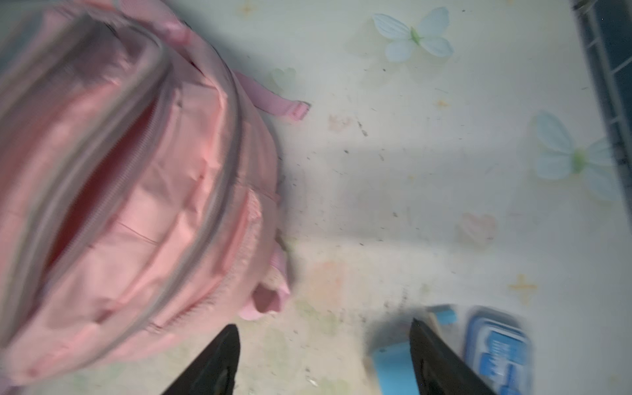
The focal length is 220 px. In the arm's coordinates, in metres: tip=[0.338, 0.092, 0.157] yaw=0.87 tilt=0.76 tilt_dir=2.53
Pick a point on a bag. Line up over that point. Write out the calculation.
Bag: pixel (137, 205)
Where the gripper would land: (331, 300)
Gap right in the image ≈ -0.135 m
Gap up in the image ≈ 0.069 m
Image right, in the arm's axes = (cos(yaw), sin(yaw)) = (cos(0.87), sin(0.87)) = (0.645, 0.764)
Image up, in the arm's axes = (-sin(yaw), cos(yaw)) = (-0.764, 0.645)
Move = gap right × image right + gap up × image up = -0.135 × (0.645, 0.764) + 0.069 × (-0.764, 0.645) = (-0.140, -0.059) m
Goal = tip + move = (0.338, 0.092) + (-0.140, -0.059) = (0.198, 0.033) m
Distance to move = √((-0.140)² + (-0.059)²) = 0.152 m
Already lined up (within 0.02 m)? 0.152 ≥ 0.02, so no
